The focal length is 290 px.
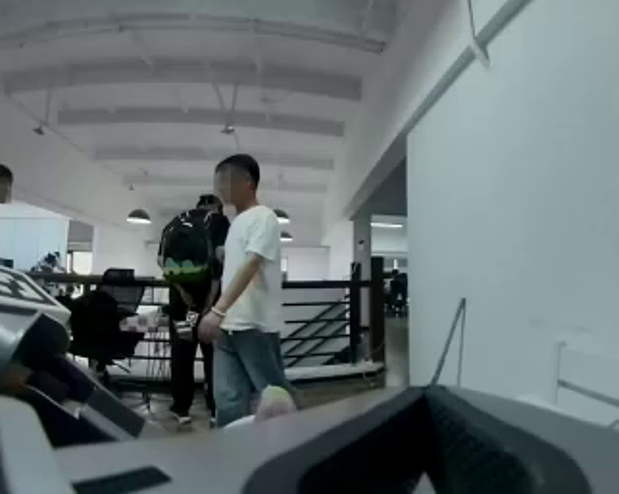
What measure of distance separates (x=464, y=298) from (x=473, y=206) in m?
0.403

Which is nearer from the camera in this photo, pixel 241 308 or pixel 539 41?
pixel 539 41

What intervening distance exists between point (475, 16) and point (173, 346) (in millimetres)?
2570

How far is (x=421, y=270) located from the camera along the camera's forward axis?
1.554 metres

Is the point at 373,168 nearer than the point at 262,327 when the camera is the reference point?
No

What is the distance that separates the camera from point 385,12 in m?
2.122

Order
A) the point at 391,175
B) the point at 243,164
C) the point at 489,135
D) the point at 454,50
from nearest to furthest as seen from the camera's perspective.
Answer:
1. the point at 489,135
2. the point at 454,50
3. the point at 243,164
4. the point at 391,175

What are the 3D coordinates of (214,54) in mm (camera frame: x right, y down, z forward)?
(-1181, -2040, 3023)

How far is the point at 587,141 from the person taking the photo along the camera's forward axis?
487mm

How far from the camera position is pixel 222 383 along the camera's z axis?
4.485 ft

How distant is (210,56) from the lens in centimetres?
306.5

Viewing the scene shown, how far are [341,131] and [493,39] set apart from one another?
3.663 metres

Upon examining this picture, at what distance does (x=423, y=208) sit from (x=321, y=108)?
302.8cm

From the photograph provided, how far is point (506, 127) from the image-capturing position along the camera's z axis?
82.8 centimetres

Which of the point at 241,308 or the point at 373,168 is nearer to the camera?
the point at 241,308

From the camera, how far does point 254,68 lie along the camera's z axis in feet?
10.780

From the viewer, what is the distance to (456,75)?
1189 millimetres

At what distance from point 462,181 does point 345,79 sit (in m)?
2.838

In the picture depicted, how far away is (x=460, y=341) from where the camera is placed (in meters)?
1.112

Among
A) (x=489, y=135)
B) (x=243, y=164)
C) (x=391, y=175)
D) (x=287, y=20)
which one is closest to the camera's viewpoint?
(x=489, y=135)

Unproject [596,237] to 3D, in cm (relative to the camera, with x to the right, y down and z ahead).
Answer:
(67.7, -1.9, 46.8)

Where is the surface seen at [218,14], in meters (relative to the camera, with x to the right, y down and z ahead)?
(-0.889, -1.823, 2.113)

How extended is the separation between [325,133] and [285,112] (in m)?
0.680
